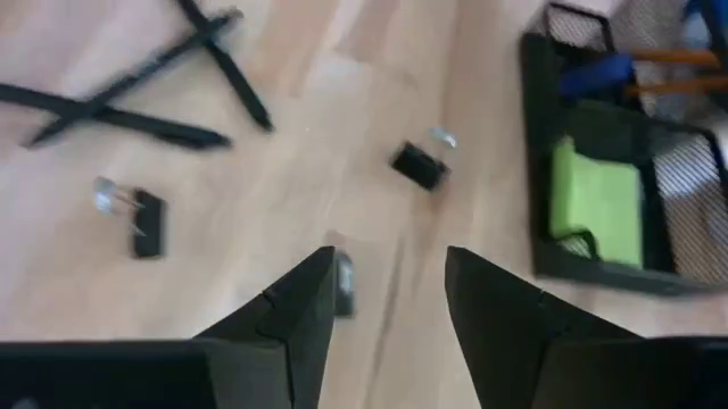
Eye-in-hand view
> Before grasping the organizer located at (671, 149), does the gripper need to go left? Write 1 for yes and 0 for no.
0
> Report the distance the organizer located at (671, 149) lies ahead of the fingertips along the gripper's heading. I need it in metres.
Around 0.153 metres
